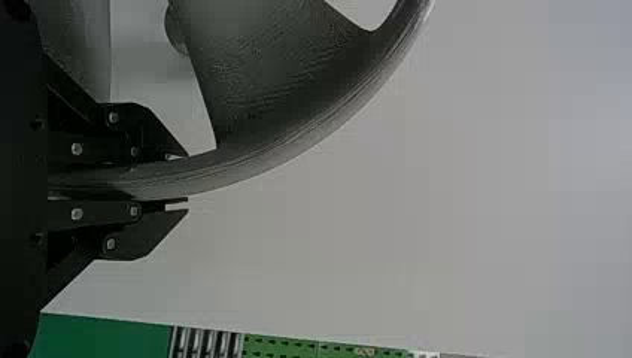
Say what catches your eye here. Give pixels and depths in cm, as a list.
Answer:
- wheel (276, 149): 11.7 cm

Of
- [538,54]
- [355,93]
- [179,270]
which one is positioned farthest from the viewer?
[538,54]

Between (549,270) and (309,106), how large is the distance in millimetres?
419

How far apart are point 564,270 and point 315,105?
43.4 cm

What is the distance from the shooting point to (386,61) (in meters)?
0.122

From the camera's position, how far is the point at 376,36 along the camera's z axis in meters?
0.134

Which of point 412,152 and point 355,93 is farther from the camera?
point 412,152

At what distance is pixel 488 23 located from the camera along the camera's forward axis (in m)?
0.404

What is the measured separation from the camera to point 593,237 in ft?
1.322

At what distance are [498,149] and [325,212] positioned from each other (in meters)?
0.229

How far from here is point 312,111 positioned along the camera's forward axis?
120mm

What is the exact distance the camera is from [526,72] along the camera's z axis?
1.334 ft

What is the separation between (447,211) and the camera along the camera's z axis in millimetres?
383

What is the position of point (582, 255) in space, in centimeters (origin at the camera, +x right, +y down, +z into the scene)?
(33.2, 9.3, 40.0)

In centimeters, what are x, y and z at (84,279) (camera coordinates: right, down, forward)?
(-24.1, 10.1, 32.9)

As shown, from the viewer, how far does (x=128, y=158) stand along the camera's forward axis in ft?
0.386

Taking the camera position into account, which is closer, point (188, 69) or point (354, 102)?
point (354, 102)

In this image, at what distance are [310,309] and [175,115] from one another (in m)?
0.260
